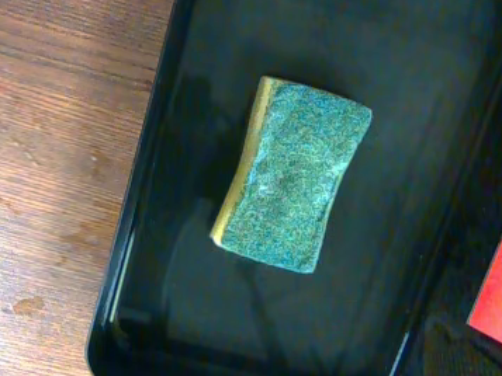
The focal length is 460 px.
> Can you tell me the distance from the gripper's fingers to the green sponge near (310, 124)? A rough figure will do. Use a full sentence.
The separation between the fingertips and the green sponge measures 160 millimetres.
> The black tray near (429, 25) sits on which side of the fingers, left or right? Use a full sentence.
Relative to the end effector, the black tray falls on the right.
> i need the depth for the black tray
A rough figure will do. Use a full sentence.
Looking through the camera, the black tray is about 248 millimetres away.
